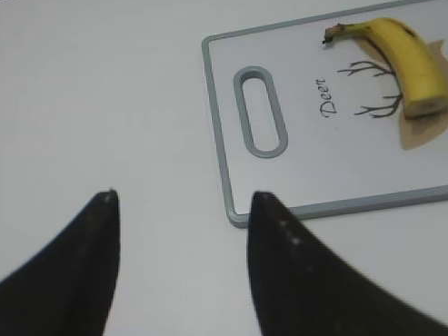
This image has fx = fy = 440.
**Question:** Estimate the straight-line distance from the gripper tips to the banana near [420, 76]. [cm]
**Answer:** 34.8

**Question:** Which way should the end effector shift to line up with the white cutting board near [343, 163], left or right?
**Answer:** right

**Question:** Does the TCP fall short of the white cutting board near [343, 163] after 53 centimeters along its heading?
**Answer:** No

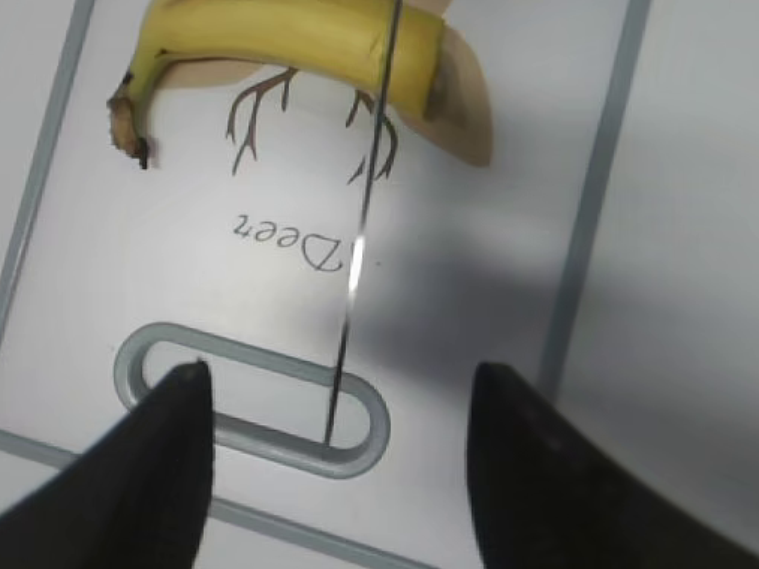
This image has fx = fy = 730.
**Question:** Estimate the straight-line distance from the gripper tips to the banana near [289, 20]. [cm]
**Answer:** 17.9

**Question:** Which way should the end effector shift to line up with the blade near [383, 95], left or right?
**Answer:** right

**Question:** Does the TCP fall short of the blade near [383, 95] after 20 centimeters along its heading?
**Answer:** No

